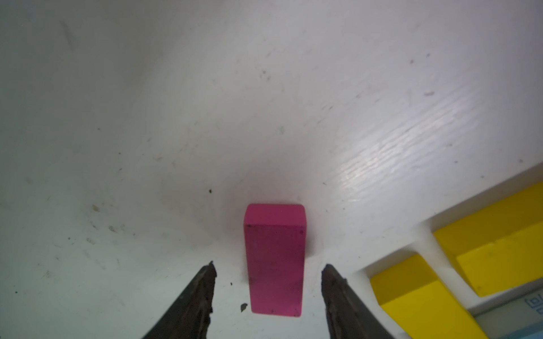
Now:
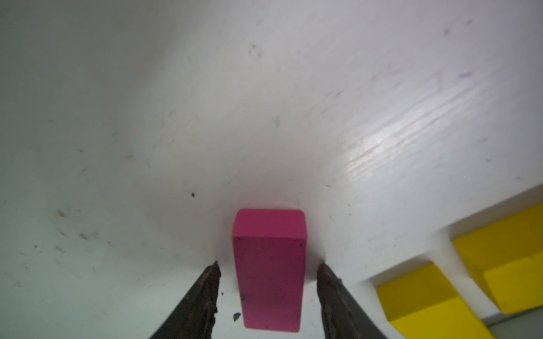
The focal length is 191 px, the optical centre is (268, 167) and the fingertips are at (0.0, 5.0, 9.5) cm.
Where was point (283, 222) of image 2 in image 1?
[286, 214]
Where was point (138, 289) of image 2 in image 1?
[155, 279]
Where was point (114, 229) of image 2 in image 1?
[140, 222]
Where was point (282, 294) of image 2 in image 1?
[285, 278]
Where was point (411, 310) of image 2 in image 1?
[398, 294]
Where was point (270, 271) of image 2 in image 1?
[275, 255]
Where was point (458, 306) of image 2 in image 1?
[438, 289]
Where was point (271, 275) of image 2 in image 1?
[275, 259]
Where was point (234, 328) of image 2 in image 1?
[241, 318]
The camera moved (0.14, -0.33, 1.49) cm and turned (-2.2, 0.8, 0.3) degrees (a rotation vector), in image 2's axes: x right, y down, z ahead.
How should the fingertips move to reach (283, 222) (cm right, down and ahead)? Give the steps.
In image 1: (286, 214)
Lens distortion: small
With the camera's turn undone = (286, 214) rotated by (2.2, -0.8, -0.3) degrees = (283, 206)
Parallax in y = 206 − 222 = -16 px
Pixels from centre = 206 − 167 = 39 px
Depth = (focal length × move down − pixels from centre × move ahead) ÷ parallax = (191 × (-0.33) − 39 × 1.49) ÷ (-16) = (-63.03 − 58.11) ÷ (-16) = -121.14 ÷ (-16) = 7.6 cm
Right of the camera = (x − centre x) × depth ÷ focal length = (283 − 268) × 7.6 ÷ 191 = 0.6 cm
Down from the camera = (y − centre y) × depth ÷ focal length = (222 − 167) × 7.6 ÷ 191 = 2.2 cm
Offset = (right, down, depth) − fingertips = (0.6, 2.2, 7.6) − (0.0, 5.0, 9.5) = (0.6, -2.8, -1.9) cm
Is that point where the fingertips would close? no
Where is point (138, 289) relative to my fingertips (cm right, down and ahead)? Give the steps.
In image 1: (155, 279)
Lens distortion: small
With the camera's turn undone = (155, 279) rotated by (2.2, -0.8, -0.3) degrees = (154, 271)
Parallax in y = 271 − 289 = -18 px
Pixels from centre = 271 − 167 = 104 px
Depth = (focal length × move down − pixels from centre × move ahead) ÷ parallax = (191 × (-0.33) − 104 × 1.49) ÷ (-18) = (-63.03 − 154.96) ÷ (-18) = -217.99 ÷ (-18) = 12.1 cm
Right of the camera ≈ -8.3 cm
Down from the camera ≈ 7.3 cm
Offset = (right, down, depth) − fingertips = (-8.3, 7.3, 12.1) − (0.0, 5.0, 9.5) = (-8.3, 2.3, 2.6) cm
Is that point where the fingertips would close? no
